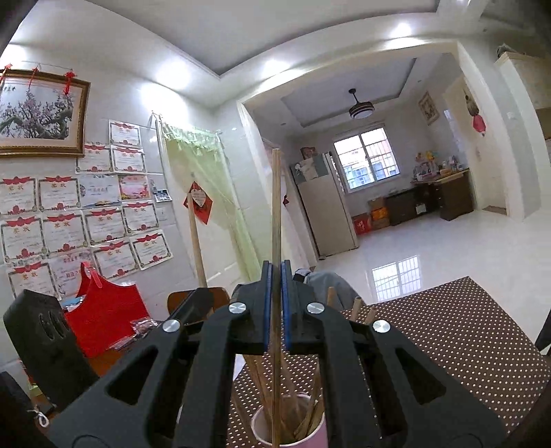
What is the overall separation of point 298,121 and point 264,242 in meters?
2.554

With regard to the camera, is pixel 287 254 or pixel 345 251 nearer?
pixel 287 254

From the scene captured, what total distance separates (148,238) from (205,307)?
1.219m

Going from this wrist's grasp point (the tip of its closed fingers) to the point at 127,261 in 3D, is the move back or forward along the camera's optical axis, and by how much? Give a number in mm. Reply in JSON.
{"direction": "forward", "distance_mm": 812}

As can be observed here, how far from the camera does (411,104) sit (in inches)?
136.83

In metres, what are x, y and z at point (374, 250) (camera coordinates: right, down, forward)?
(1.493, 0.561, 2.891)

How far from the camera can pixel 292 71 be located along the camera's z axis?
1.983 meters

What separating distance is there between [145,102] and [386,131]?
434.9 cm

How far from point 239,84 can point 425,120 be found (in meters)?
3.697

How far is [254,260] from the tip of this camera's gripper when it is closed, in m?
2.156

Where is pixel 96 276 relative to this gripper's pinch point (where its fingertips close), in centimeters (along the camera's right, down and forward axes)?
(-70.2, 21.5, 46.0)

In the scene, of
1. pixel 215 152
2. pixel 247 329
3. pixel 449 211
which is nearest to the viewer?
pixel 247 329

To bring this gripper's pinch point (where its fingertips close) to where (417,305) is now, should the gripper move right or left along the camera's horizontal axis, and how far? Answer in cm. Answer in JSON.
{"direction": "right", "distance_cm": 33.5}

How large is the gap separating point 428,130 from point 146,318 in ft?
16.318

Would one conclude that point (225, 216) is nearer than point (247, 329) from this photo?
No

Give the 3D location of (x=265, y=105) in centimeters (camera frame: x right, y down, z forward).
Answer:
(-12.6, -155.7, 282.1)

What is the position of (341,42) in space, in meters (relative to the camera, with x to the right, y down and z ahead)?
(0.714, -1.805, 1.626)

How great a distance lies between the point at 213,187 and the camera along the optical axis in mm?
2005

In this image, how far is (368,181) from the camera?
13.644ft

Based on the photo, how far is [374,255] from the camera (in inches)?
106.95

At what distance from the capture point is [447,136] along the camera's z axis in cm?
262.4

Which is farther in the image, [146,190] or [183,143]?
[183,143]

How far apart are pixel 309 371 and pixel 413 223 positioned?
150.49 inches

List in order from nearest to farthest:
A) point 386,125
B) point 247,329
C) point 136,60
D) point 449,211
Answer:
1. point 247,329
2. point 136,60
3. point 449,211
4. point 386,125

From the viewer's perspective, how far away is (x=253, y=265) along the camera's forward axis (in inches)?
87.62

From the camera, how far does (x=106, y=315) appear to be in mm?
567

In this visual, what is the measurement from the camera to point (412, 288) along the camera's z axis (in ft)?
5.055
